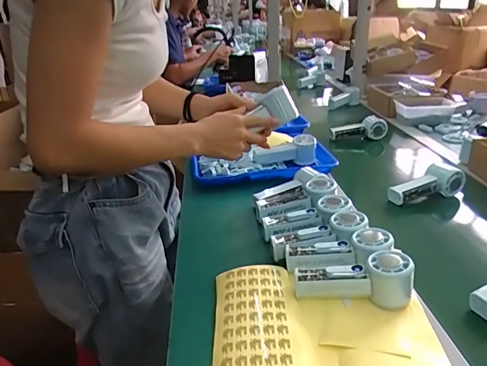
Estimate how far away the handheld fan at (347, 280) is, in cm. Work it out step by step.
Endpoints: (294, 277), (414, 277)
Physical size ~ 16.1 cm
Apparent size = 414 - 294 = 120 px
Focal length ~ 410 px
Depth = focal length * physical size / apparent size = 410 * 16.1 / 120 = 55.0 cm
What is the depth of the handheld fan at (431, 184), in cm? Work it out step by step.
Endpoints: (387, 189), (465, 176)
Physical size ~ 15.9 cm
Apparent size = sqrt((465 - 387)**2 + (189 - 176)**2) = 79 px
Depth = focal length * physical size / apparent size = 410 * 15.9 / 79 = 82.5 cm
